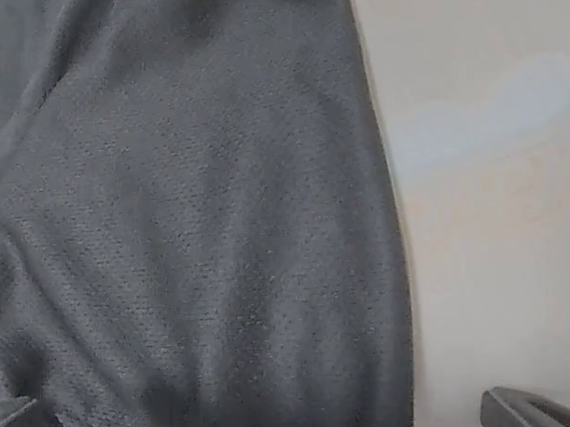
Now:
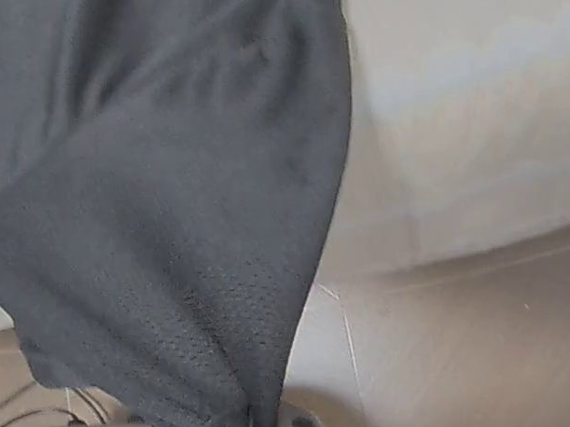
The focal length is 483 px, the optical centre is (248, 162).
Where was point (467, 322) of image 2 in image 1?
out of view
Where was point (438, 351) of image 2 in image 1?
out of view
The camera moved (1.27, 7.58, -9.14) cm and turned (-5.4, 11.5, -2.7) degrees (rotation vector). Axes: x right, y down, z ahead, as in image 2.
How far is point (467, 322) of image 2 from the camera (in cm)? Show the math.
Same point in image 1: out of view, so can't triangulate
Depth by eye ≈ 52.1 cm
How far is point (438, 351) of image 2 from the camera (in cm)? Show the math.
Same point in image 1: out of view, so can't triangulate
Depth by eye ≈ 52.1 cm
